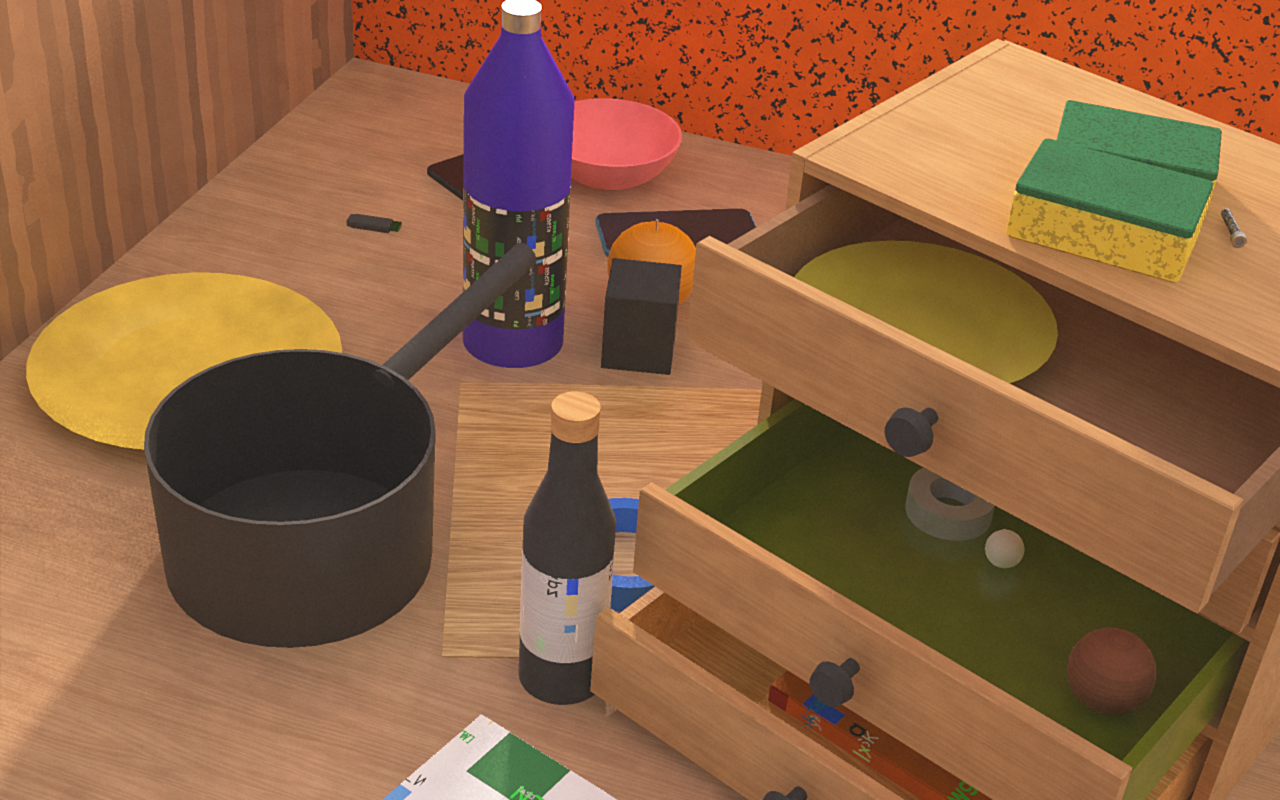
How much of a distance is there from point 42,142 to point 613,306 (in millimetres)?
487

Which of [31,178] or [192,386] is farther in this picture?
[31,178]

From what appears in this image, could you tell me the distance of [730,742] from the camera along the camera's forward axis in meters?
1.113

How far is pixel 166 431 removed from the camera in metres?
1.263

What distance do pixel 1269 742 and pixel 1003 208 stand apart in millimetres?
433

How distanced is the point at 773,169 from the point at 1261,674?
88.7cm

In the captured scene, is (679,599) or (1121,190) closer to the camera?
(1121,190)

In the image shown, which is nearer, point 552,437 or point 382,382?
point 552,437

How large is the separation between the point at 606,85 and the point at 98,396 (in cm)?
68.4

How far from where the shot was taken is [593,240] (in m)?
1.684

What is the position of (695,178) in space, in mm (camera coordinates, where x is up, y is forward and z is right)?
(225, 1793, 56)

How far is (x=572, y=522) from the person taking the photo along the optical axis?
1110 millimetres

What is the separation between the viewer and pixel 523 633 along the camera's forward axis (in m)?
1.181

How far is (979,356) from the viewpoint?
1.085 meters

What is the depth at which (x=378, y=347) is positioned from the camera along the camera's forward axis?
4.989 feet

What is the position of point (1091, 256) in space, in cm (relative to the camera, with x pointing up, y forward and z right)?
(8.4, 103.1, 26.3)

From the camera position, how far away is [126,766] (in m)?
1.132
